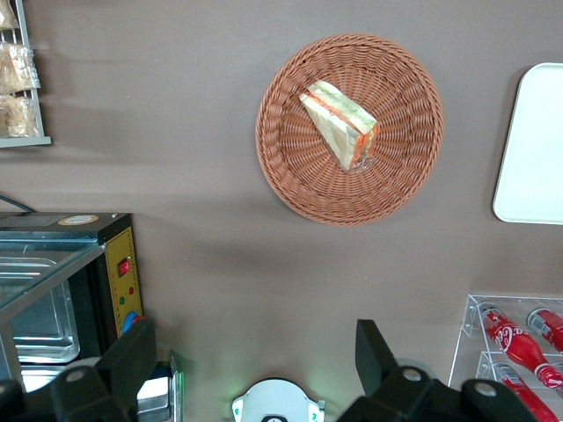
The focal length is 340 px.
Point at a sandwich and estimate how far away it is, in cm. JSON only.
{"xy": [341, 125], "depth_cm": 47.6}
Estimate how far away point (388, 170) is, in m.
0.588
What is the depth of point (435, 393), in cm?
10.0
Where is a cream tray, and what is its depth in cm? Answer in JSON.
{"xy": [531, 149], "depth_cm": 58.1}
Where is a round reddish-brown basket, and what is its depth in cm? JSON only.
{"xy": [290, 179], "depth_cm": 58.5}
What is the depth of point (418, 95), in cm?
53.4
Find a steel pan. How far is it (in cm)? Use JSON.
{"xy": [53, 331], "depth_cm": 59.2}
